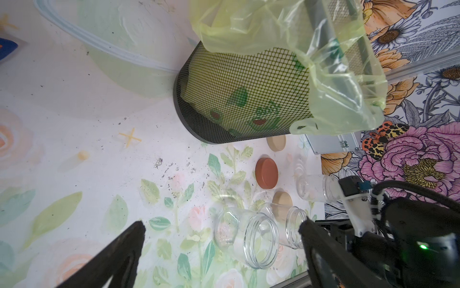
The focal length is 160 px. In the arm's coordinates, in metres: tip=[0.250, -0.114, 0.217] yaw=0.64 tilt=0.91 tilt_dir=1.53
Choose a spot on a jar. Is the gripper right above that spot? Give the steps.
Jar: at (246, 238)
Spot straight below the gripper: (140, 195)
Gap right in the image ≈ 0.153 m
Gap up in the image ≈ -0.070 m
Image right, in the arm's axes = (cos(yaw), sin(yaw)) = (cos(0.64), sin(0.64)) = (0.802, 0.597)
Image up, in the arm's axes = (-sin(yaw), cos(yaw)) = (-0.597, 0.802)
Move = gap right × image right + gap up × image up = 0.153 × (0.802, 0.597) + (-0.070) × (-0.597, 0.802) = (0.164, 0.035) m
Goal = tip + move = (0.250, -0.114) + (0.164, 0.035) = (0.414, -0.079) m
Distance to move = √(0.164² + 0.035²) = 0.168 m
Lined up (within 0.02 m)? 0.168 ≥ 0.02, so no
